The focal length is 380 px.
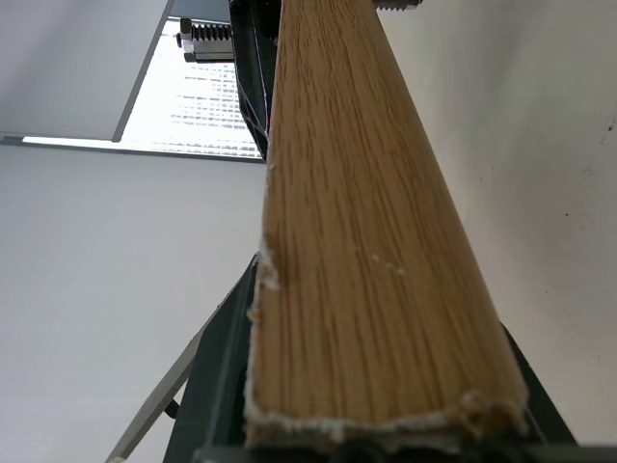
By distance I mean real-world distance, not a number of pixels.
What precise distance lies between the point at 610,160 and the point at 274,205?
0.115 m

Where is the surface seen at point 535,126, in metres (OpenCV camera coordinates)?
(0.090, -0.043, 0.150)

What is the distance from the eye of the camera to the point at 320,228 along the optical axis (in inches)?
2.49

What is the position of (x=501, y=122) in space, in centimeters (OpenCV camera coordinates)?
(8.8, -5.1, 17.1)

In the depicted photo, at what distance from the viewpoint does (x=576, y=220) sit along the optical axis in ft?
0.424

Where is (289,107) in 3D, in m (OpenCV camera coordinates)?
(-0.004, -0.027, 0.081)

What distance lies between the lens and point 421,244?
0.207 ft

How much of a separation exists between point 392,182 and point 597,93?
102 mm

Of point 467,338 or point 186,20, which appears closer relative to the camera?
point 467,338

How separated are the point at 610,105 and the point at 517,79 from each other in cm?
5.1

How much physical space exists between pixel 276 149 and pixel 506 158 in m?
0.134

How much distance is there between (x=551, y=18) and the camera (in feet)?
0.469

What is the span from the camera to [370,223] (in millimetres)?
64

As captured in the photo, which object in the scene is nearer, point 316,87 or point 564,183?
point 316,87

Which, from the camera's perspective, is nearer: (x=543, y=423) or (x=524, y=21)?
(x=543, y=423)

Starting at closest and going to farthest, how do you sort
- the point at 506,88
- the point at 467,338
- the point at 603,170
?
the point at 467,338 → the point at 603,170 → the point at 506,88

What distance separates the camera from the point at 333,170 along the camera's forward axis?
70 millimetres

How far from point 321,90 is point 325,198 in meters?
0.032

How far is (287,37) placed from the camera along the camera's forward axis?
0.098m

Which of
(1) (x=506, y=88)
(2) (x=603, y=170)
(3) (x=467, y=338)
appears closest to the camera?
(3) (x=467, y=338)

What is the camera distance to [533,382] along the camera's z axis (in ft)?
0.221

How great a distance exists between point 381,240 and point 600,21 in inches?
4.93

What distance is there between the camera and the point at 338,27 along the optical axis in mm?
102
